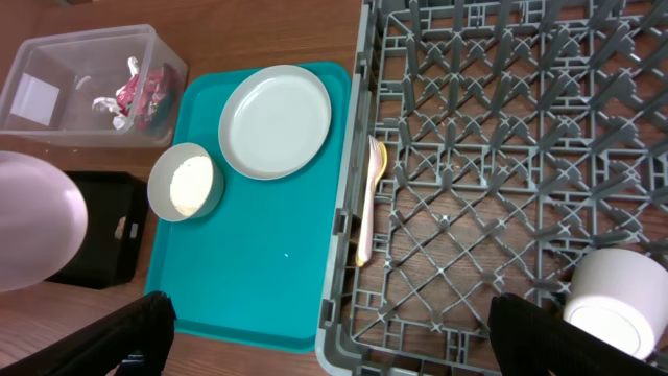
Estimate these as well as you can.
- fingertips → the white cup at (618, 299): 28 centimetres
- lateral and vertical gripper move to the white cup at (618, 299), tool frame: right by 22 centimetres, down by 12 centimetres
